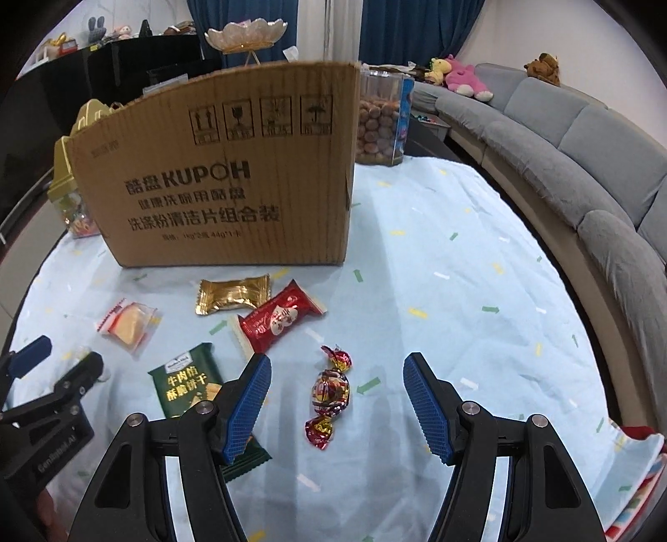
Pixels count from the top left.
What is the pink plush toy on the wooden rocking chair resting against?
The pink plush toy is on a grey sofa, not a wooden rocking chair.
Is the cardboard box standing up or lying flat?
The cardboard box is standing upright on the table.
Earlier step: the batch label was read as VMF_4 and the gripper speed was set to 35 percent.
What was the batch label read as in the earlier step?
The batch label was read as VMF_4.
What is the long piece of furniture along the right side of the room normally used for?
It is normally used for sitting or lounging on.
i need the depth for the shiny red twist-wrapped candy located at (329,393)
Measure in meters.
Its depth is about 0.130 m.
